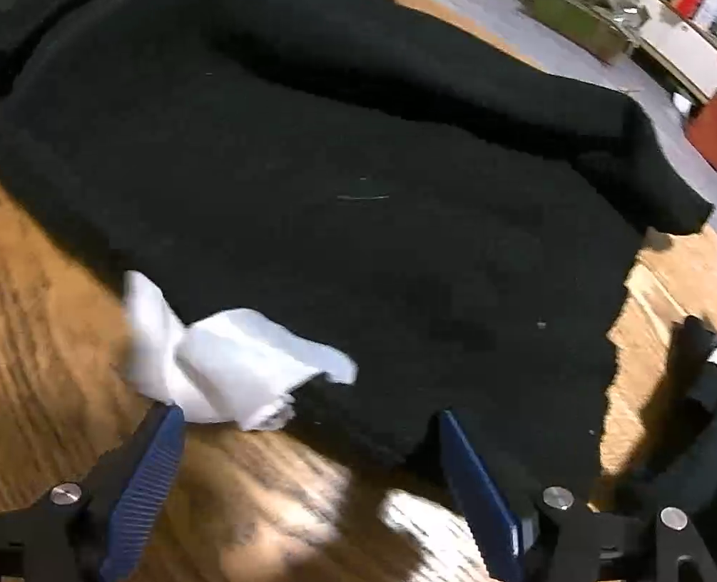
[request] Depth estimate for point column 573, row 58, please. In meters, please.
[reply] Approximately 1.419 meters.
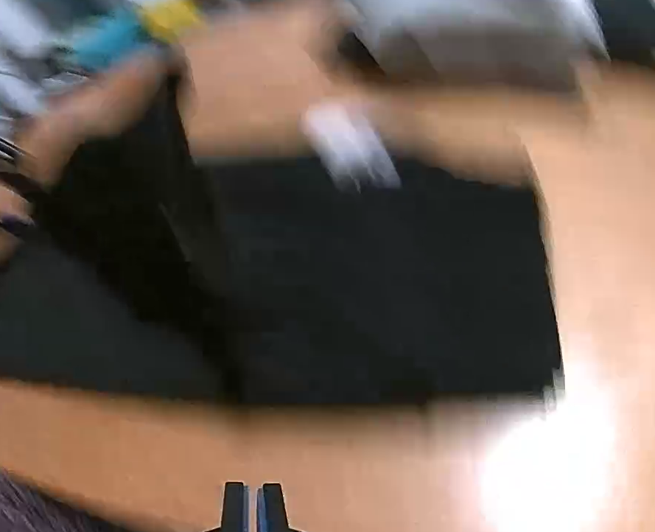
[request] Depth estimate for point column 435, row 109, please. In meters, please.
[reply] Approximately 0.345 meters.
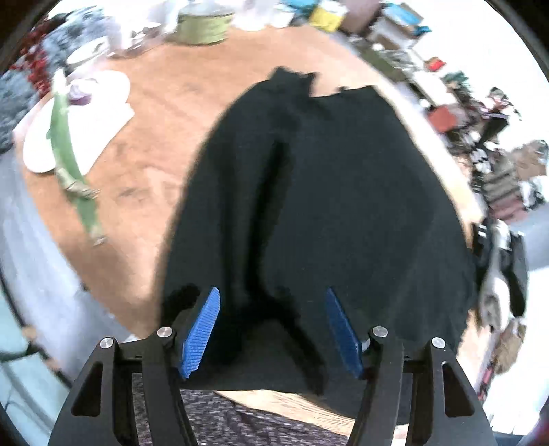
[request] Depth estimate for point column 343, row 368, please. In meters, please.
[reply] Approximately 0.172 meters.
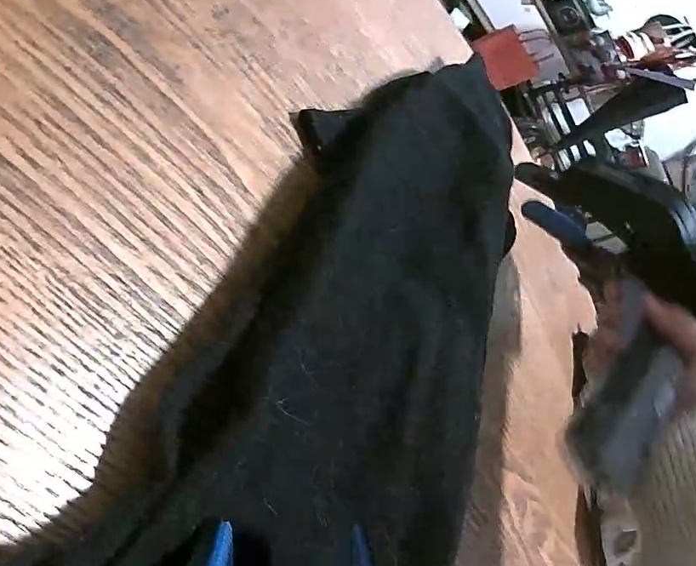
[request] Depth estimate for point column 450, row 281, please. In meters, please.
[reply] Approximately 0.268 meters.
